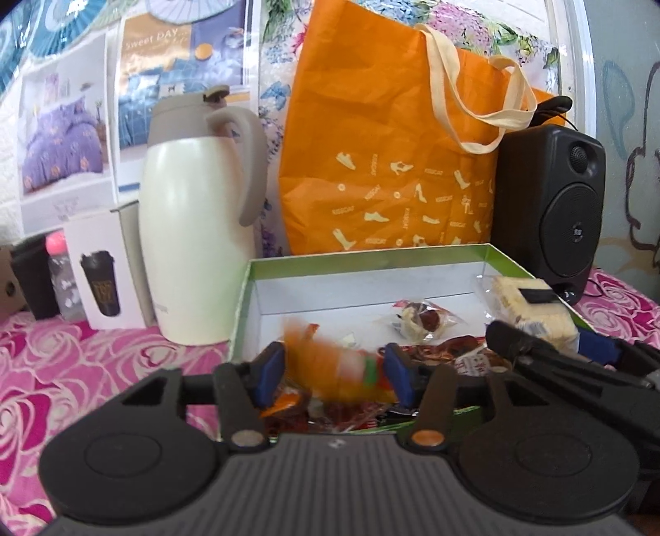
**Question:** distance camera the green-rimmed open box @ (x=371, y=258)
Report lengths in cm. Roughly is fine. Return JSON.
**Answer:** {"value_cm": 32}

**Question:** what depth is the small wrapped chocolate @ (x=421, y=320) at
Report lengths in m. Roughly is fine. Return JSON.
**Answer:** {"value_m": 0.27}

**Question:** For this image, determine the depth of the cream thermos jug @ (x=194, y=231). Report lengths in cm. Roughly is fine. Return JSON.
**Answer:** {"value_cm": 26}

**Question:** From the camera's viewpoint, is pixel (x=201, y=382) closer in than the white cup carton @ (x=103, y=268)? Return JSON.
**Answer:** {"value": true}

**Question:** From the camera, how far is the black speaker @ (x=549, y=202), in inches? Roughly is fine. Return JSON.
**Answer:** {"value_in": 11}

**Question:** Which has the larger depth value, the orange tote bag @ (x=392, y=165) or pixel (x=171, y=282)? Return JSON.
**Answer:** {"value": "orange tote bag @ (x=392, y=165)"}

